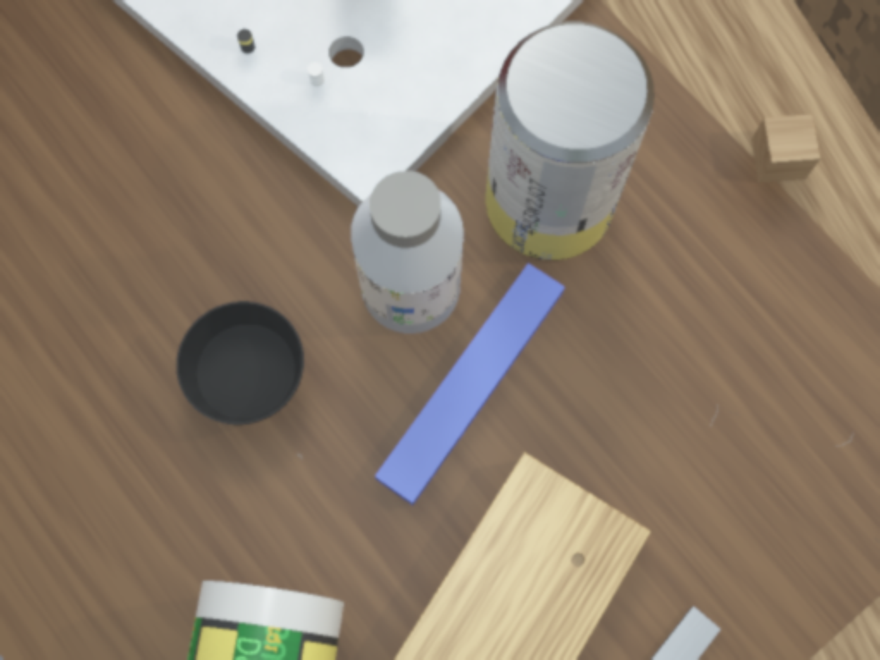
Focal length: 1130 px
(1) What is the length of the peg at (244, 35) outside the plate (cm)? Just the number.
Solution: 1.2
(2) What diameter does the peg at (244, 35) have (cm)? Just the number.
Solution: 0.8
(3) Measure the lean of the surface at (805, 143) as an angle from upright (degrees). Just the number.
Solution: 90
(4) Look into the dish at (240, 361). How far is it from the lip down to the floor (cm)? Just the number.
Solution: 1.7
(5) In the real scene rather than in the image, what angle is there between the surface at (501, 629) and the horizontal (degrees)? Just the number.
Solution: 0
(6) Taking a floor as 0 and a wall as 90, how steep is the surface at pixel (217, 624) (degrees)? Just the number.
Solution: 34
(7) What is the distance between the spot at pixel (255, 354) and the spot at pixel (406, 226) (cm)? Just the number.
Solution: 12.8
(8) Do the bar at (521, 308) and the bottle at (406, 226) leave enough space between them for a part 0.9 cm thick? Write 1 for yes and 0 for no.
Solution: 1
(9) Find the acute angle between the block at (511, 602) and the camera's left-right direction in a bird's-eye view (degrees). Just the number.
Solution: 57
